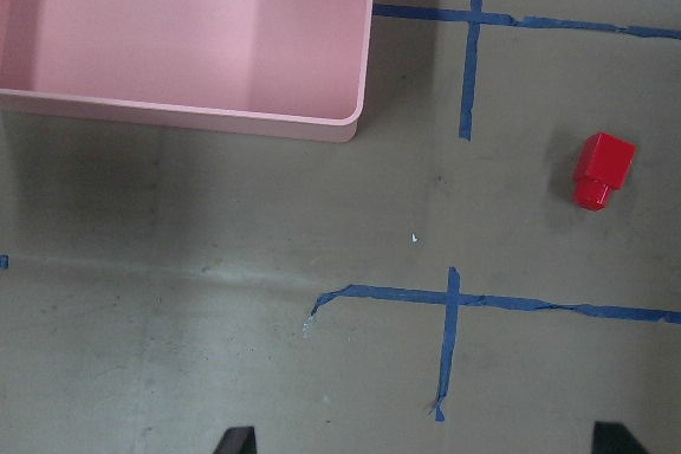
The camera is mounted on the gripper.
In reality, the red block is 0.037 metres wide.
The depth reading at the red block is 0.430 metres.
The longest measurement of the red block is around 0.060 metres.
